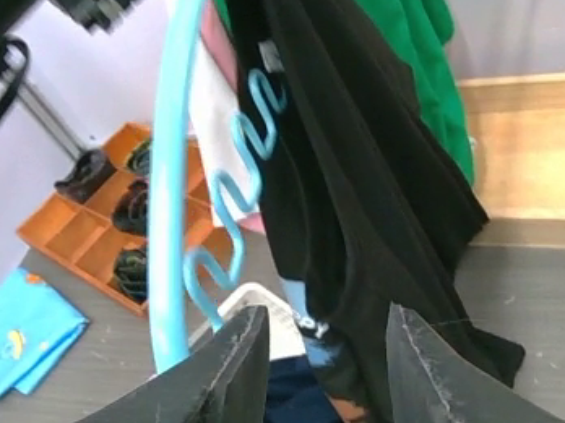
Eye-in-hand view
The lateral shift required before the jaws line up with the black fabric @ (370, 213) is 2.4 cm to the right.
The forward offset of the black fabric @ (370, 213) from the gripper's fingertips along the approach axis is 18.5 cm.
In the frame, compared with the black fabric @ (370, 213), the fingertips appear lower.
